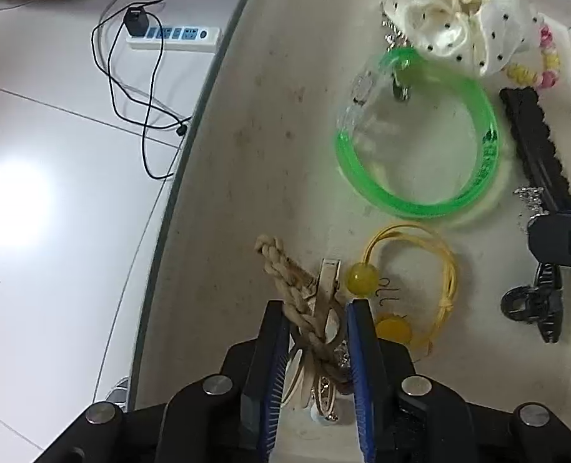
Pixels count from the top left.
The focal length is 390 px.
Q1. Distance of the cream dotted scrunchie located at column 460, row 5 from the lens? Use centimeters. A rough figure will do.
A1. 16 cm.

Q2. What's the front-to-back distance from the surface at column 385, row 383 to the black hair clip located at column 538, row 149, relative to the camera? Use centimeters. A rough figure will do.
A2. 9 cm.

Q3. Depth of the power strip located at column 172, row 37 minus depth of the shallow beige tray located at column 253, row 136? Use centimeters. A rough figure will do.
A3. 65 cm.

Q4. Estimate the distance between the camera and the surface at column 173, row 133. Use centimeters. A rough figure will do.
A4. 80 cm.

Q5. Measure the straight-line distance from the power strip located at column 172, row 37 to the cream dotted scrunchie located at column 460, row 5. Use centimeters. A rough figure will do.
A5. 83 cm.

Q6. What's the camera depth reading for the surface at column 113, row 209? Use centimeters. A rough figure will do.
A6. 77 cm.

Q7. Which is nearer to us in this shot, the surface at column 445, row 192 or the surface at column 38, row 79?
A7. The surface at column 445, row 192.

